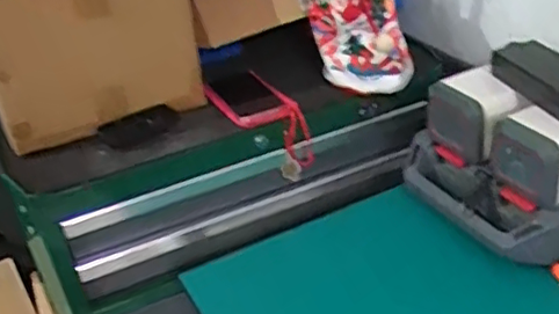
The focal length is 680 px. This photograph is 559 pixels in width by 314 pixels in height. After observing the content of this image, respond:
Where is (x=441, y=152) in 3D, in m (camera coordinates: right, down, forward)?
(0.229, -0.007, 0.957)

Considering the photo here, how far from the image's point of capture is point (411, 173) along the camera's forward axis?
993mm

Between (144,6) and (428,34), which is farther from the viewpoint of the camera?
(428,34)

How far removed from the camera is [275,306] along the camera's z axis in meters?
1.021

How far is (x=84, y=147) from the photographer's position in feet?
3.158

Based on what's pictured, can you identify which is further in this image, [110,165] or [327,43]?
[327,43]

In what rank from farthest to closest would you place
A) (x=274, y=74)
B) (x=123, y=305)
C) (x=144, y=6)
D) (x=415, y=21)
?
1. (x=415, y=21)
2. (x=274, y=74)
3. (x=123, y=305)
4. (x=144, y=6)

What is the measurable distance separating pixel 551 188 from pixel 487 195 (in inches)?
3.85

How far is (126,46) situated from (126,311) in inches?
15.10

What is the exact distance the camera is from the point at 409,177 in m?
0.993

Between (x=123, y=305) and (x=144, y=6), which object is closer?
(x=144, y=6)

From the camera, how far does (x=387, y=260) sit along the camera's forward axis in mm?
1011

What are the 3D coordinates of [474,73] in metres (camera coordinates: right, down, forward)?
(0.264, -0.113, 0.917)

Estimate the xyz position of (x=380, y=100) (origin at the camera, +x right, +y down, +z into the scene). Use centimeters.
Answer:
(15.4, -8.6, 103.6)

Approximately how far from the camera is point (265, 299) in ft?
3.332

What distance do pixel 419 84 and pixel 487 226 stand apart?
29.0cm

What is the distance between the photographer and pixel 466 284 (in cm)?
93.9

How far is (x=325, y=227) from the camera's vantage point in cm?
99.3

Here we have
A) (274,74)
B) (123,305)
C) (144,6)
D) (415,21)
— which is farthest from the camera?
(415,21)

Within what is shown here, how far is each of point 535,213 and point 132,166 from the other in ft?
1.720

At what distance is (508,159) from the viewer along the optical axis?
2.782 ft

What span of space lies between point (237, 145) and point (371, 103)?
0.222 meters

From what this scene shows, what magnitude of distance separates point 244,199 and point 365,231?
185 millimetres
